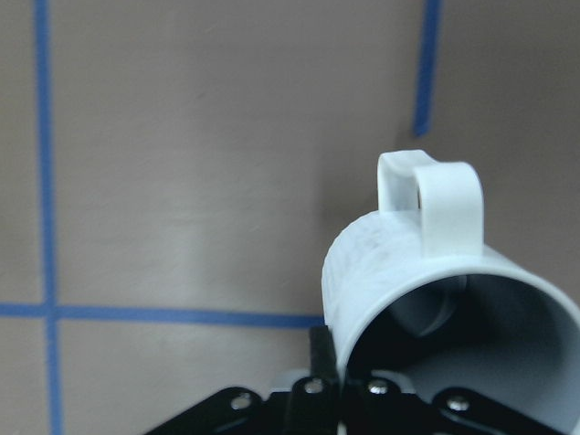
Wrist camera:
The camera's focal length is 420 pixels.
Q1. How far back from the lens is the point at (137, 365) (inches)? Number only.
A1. 11.8

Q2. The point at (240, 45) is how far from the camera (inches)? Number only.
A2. 10.6

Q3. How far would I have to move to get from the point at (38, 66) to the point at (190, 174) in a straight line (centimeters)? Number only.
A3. 12.1

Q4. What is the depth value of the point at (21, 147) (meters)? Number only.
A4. 0.284

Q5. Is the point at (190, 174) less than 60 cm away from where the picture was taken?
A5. Yep.

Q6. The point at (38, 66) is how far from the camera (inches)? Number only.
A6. 10.9

